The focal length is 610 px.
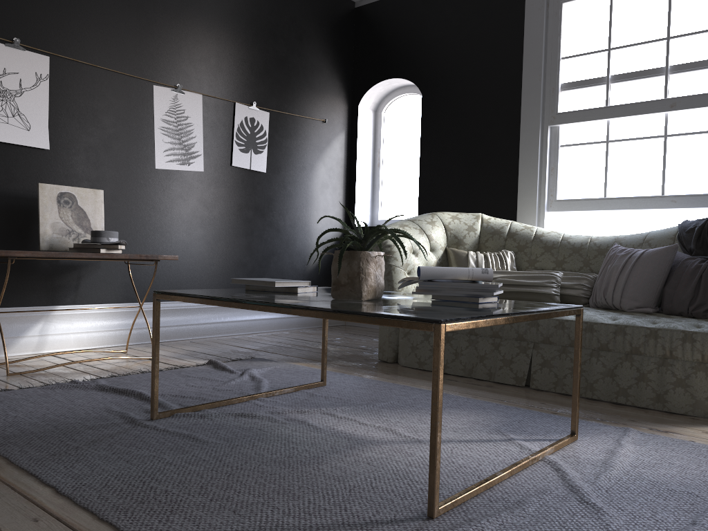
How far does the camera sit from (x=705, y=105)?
4408 millimetres

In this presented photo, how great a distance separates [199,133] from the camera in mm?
5224

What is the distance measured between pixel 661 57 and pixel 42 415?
4734mm

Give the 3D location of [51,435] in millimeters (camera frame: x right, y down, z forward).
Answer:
(-1170, 612, 2370)

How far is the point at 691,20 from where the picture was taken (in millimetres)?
4491

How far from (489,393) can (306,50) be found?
4.19 meters

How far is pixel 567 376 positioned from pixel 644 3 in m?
3.11

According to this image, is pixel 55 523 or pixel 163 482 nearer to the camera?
pixel 55 523

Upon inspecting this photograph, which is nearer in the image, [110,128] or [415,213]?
[110,128]

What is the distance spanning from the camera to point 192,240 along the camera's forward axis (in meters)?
5.22

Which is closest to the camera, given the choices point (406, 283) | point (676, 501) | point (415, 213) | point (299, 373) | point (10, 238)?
point (676, 501)

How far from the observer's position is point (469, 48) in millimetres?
5769

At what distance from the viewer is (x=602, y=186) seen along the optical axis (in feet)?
16.3

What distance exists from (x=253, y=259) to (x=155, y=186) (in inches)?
46.8

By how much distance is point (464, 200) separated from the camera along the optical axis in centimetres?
581

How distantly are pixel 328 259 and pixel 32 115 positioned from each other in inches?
125

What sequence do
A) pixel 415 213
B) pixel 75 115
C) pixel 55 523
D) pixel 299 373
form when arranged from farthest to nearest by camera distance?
pixel 415 213
pixel 75 115
pixel 299 373
pixel 55 523

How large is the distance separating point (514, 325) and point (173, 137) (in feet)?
10.3

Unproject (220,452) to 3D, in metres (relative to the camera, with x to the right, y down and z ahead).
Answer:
(-0.49, 0.64, 2.24)

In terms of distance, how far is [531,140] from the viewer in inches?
206

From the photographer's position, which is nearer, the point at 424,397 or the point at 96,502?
the point at 96,502

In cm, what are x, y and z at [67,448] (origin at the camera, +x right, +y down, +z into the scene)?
(-104, 62, 223)

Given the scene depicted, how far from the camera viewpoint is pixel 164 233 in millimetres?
5011
